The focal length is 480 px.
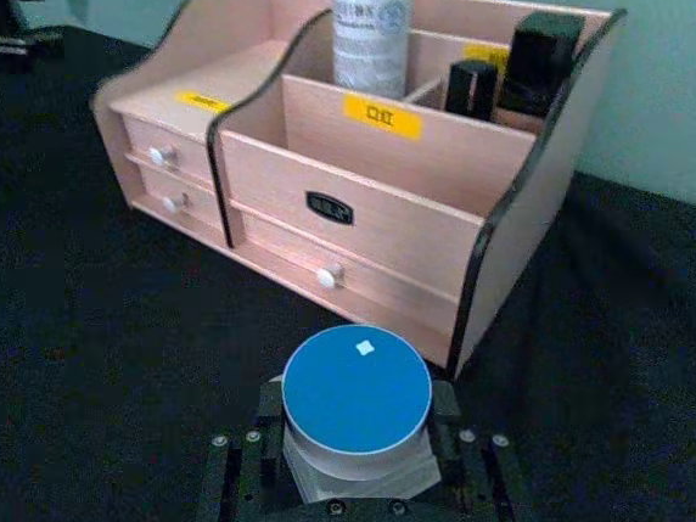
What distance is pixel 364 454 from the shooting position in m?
0.13

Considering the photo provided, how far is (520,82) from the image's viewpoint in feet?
0.77

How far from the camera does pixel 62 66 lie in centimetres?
62.4

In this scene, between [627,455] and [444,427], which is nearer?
[444,427]

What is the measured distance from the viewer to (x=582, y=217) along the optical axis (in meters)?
0.35

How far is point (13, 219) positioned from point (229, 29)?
226mm

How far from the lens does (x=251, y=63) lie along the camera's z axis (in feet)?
1.23

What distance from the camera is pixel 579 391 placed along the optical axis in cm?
24.1

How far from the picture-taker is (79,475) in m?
0.21

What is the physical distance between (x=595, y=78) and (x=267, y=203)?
7.80 inches

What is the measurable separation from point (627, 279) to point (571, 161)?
8.1cm

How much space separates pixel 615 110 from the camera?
0.38m

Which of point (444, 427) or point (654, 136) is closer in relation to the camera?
point (444, 427)

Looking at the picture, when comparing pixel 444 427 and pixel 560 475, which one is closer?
pixel 444 427

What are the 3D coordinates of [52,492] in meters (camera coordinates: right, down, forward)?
(-0.130, 0.102, 0.207)

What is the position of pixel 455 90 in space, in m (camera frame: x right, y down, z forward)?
(0.058, -0.092, 0.258)

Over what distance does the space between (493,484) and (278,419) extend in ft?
0.20
